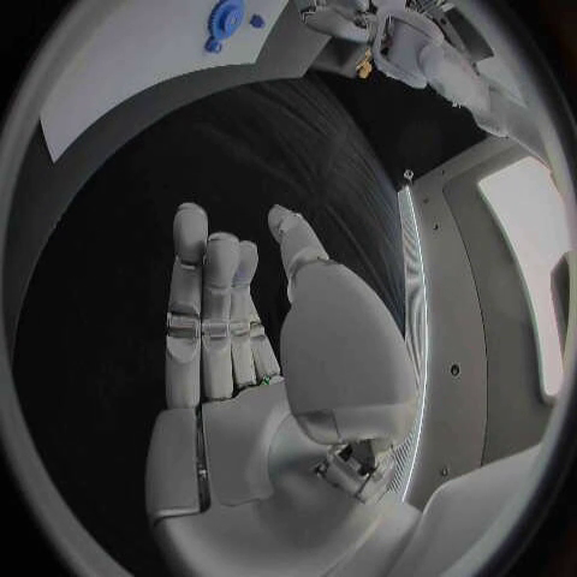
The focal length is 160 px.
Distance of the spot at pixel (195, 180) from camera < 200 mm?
no
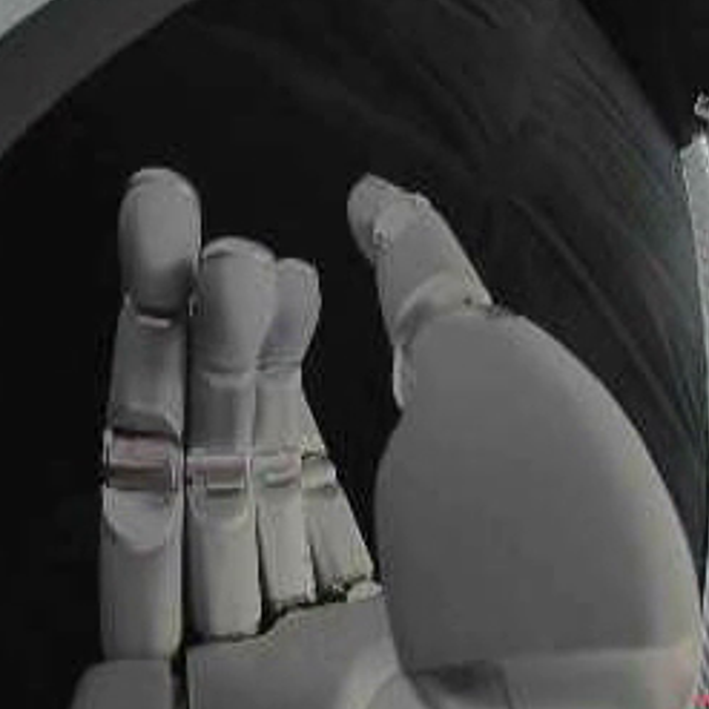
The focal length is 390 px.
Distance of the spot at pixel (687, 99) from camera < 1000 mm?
no
